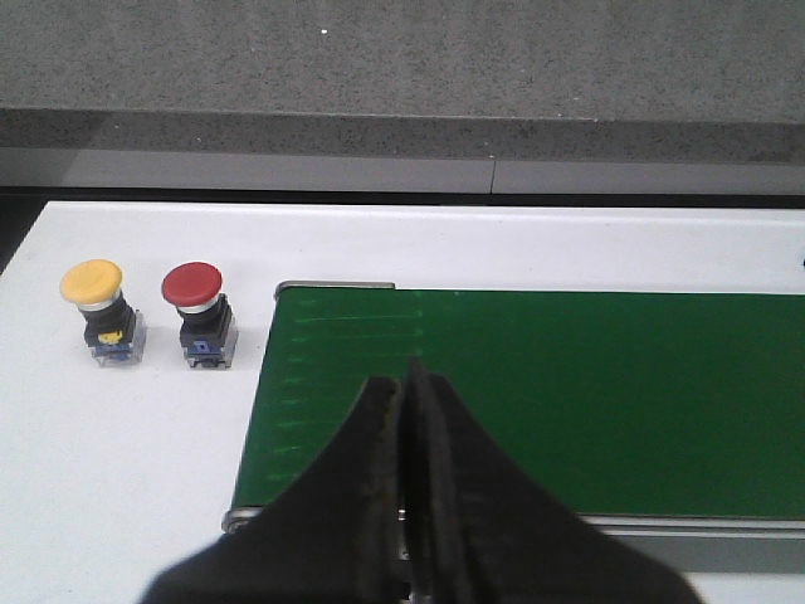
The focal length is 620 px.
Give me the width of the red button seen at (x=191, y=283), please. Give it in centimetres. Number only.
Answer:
3.7
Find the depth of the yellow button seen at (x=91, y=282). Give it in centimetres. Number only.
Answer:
40.4
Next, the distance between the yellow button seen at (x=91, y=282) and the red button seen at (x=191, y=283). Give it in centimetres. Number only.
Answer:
6.5
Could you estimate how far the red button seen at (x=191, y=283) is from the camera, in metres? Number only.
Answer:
0.404
